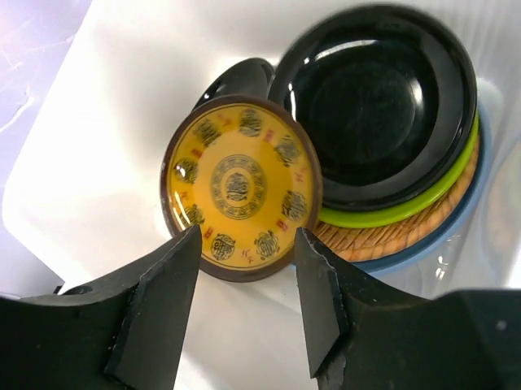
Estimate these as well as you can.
L/R offset to the green plate at 377,218 from the tips? 8.6 cm right
How far do I shift left or right to line up with the black plate at 377,81? 9.2 cm right
Measured only along the gripper's pointing direction, how far away from the fingertips is the green plate at 377,218? roughly 4.8 cm
How much more must the gripper move forward for its fingers to be level with the black plate at 377,81? roughly 13.6 cm
